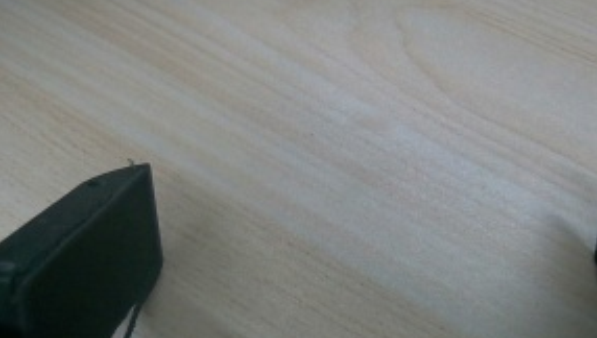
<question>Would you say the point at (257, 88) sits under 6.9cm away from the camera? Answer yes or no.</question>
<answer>no</answer>
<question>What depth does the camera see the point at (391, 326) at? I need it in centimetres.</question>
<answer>9.1</answer>
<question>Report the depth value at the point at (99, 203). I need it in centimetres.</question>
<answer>7.1</answer>
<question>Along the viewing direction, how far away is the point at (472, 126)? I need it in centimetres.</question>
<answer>10.8</answer>
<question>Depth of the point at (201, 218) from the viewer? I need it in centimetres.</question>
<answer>10.4</answer>
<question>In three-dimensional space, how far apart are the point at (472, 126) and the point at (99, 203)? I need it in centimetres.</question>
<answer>8.3</answer>
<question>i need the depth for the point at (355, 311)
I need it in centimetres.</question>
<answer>9.2</answer>
